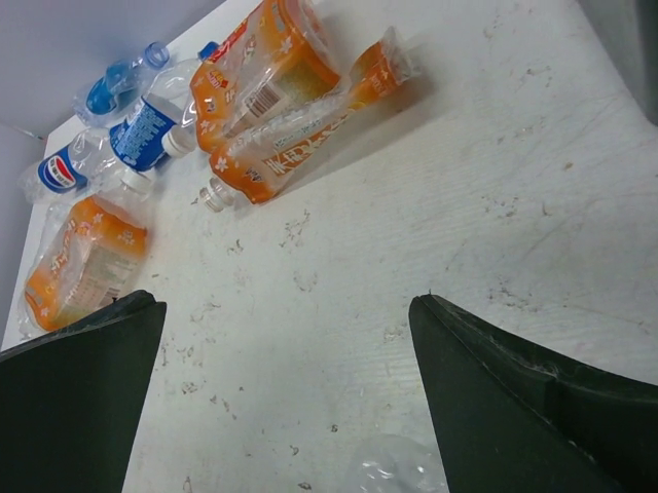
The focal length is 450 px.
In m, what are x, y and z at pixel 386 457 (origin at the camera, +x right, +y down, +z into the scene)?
(0.035, 0.130, 0.277)

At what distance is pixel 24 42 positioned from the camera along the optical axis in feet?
1.982

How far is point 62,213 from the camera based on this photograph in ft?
1.948

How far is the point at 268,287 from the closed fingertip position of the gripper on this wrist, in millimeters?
229

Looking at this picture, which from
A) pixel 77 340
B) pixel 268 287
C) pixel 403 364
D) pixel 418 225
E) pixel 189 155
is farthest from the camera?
pixel 189 155

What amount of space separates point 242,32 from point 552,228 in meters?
0.328

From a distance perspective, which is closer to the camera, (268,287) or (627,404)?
(627,404)

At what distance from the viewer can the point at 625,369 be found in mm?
226

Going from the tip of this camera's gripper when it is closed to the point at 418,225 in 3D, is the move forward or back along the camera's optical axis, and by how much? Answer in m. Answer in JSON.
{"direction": "forward", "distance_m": 0.164}

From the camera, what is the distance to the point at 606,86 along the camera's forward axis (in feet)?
0.886

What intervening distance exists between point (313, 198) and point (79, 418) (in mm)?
298

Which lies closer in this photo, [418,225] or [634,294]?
[634,294]

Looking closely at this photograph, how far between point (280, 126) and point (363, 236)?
10.3cm

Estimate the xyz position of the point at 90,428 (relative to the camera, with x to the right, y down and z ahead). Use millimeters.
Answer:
(-53, 41, 95)

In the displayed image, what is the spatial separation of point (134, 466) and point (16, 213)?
1.914 ft

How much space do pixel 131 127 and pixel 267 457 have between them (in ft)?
1.211

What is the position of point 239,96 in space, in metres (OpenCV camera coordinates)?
(-0.078, -0.130, 0.379)

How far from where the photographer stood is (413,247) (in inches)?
12.19

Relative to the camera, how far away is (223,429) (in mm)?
356

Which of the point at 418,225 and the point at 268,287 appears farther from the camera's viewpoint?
the point at 268,287

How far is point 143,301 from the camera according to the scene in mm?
130

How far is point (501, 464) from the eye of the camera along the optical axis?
3.53 inches

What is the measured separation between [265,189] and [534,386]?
1.098ft

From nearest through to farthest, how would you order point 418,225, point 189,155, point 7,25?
point 418,225
point 189,155
point 7,25

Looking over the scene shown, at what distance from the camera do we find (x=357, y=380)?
30.4cm

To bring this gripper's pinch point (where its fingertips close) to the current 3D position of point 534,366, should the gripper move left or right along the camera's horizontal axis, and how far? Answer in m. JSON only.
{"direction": "right", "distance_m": 0.053}

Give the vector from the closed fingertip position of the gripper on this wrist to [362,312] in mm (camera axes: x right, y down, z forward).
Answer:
(38, 28, 168)
